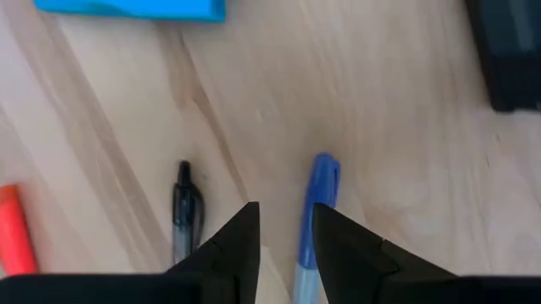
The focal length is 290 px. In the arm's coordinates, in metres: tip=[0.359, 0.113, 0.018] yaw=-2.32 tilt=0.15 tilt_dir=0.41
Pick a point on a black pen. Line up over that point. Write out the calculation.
Black pen: at (187, 198)
Going straight down, the gripper lands at: (287, 188)
Offset right in the picture ~ -0.044 m
Offset up in the picture ~ -0.004 m
Picture right, in the arm's axes = (cos(yaw), sin(yaw)) = (cos(-2.32), sin(-2.32)) = (-0.681, -0.732)
Picture up, in the arm's axes = (-sin(yaw), cos(yaw)) = (0.732, -0.681)
Move = offset right * picture right + offset up * picture up = -0.044 * (-0.681, -0.732) + (-0.004) * (0.732, -0.681) = (0.027, 0.035) m
Target = tip + move = (0.359, 0.113) + (0.027, 0.035) = (0.386, 0.148) m
Length of the move = sqrt(0.027**2 + 0.035**2) = 0.044 m
Lined up before moving (within 0.02 m)? 0.044 >= 0.02, so no
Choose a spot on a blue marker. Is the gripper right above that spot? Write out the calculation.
Blue marker: at (321, 188)
Going straight down, the gripper lands at: (287, 188)
Offset right in the picture ~ 0.015 m
Offset up in the picture ~ 0.004 m
Picture right, in the arm's axes = (cos(yaw), sin(yaw)) = (cos(-2.32), sin(-2.32)) = (-0.681, -0.732)
Picture up, in the arm's axes = (-sin(yaw), cos(yaw)) = (0.732, -0.681)
Move = offset right * picture right + offset up * picture up = 0.015 * (-0.681, -0.732) + 0.004 * (0.732, -0.681) = (-0.007, -0.014) m
Target = tip + move = (0.359, 0.113) + (-0.007, -0.014) = (0.352, 0.099) m
Length of the move = sqrt((-0.007)**2 + (-0.014)**2) = 0.016 m
Lined up (within 0.02 m)? 0.016 < 0.02, so yes
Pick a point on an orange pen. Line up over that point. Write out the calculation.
Orange pen: at (4, 217)
Going straight down, the gripper lands at: (287, 188)
Offset right in the picture ~ -0.141 m
Offset up in the picture ~ -0.019 m
Picture right, in the arm's axes = (cos(yaw), sin(yaw)) = (cos(-2.32), sin(-2.32)) = (-0.681, -0.732)
Picture up, in the arm's axes = (-sin(yaw), cos(yaw)) = (0.732, -0.681)
Move = offset right * picture right + offset up * picture up = -0.141 * (-0.681, -0.732) + (-0.019) * (0.732, -0.681) = (0.082, 0.116) m
Target = tip + move = (0.359, 0.113) + (0.082, 0.116) = (0.441, 0.229) m
Length of the move = sqrt(0.082**2 + 0.116**2) = 0.142 m
Lined up before moving (within 0.02 m)? 0.142 >= 0.02, so no
